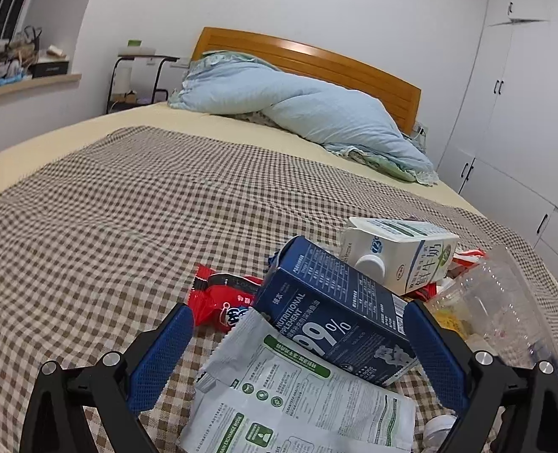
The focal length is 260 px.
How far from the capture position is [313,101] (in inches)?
44.46

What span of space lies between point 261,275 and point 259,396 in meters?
0.155

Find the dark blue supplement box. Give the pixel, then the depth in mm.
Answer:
(335, 310), 169 mm

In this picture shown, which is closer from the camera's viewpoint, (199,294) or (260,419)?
(260,419)

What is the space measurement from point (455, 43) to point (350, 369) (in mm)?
2527

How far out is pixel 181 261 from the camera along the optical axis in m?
0.276

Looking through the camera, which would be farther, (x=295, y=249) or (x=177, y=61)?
(x=177, y=61)

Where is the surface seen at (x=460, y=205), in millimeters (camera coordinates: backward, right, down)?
(-949, 794, -97)

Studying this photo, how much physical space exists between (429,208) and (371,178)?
235mm

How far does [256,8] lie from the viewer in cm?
143.1

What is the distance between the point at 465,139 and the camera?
63.99 inches

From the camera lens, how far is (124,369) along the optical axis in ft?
0.217

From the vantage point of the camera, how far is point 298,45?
5.026 feet

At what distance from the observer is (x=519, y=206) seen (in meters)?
1.042

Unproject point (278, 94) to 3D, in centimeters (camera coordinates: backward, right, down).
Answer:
(-120.8, -1.0, -66.7)

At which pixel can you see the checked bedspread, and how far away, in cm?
(89, 218), 29.3 cm

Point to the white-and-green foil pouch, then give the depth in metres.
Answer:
[301,412], 0.148 metres

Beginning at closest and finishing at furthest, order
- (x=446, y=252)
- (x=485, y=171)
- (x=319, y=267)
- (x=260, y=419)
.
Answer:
1. (x=260, y=419)
2. (x=319, y=267)
3. (x=446, y=252)
4. (x=485, y=171)

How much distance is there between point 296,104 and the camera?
3.824 ft

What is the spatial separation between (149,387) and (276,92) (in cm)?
135.5
